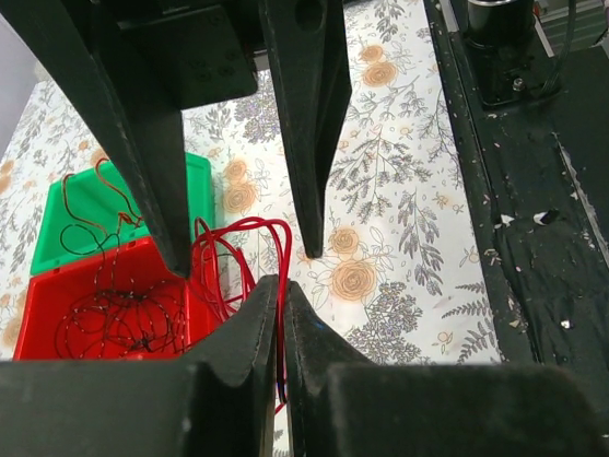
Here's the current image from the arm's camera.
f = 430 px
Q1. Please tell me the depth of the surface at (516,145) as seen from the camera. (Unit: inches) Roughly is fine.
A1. 16 in

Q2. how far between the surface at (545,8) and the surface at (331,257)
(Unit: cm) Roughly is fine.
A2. 36 cm

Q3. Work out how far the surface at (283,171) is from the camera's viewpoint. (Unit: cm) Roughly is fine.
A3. 48 cm

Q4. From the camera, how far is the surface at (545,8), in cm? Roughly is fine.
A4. 48 cm

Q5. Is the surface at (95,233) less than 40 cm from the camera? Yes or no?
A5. no

